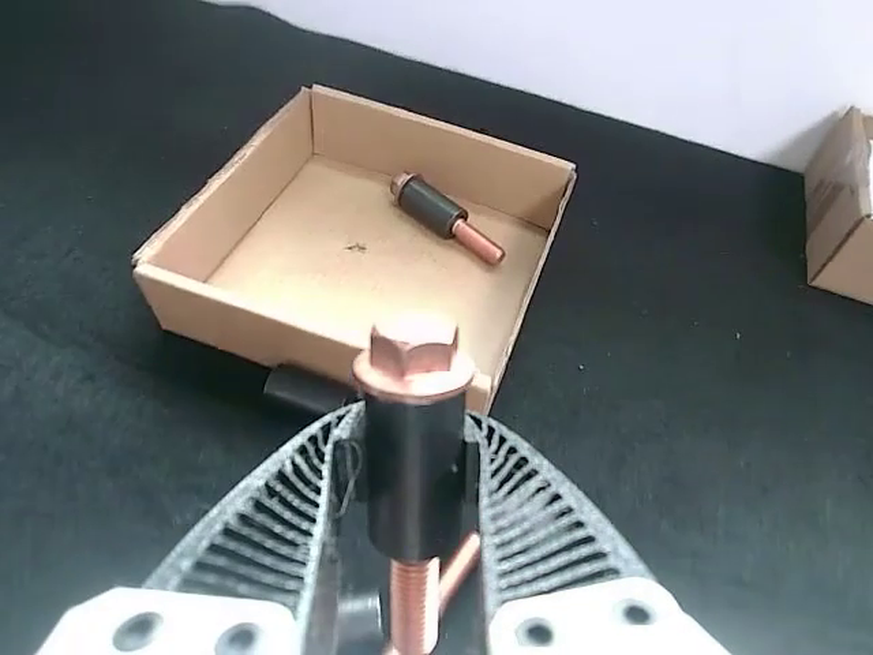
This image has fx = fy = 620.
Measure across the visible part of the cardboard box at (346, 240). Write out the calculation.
Real size ≈ 17.0 cm
Opposite edges: (196, 193), (528, 298)
Apparent size = √((528 − 196)² + (298 − 193)²) = 348 px
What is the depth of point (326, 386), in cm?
26.4
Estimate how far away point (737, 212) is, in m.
0.385
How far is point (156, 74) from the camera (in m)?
0.436
